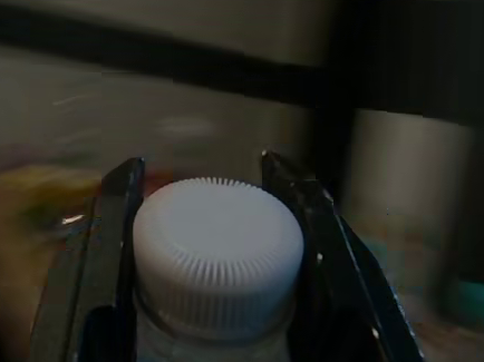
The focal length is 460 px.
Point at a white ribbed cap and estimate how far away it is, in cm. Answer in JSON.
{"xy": [219, 245], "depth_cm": 6.8}
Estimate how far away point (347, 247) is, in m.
0.070
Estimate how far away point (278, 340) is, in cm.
7.3
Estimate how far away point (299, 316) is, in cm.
7.2
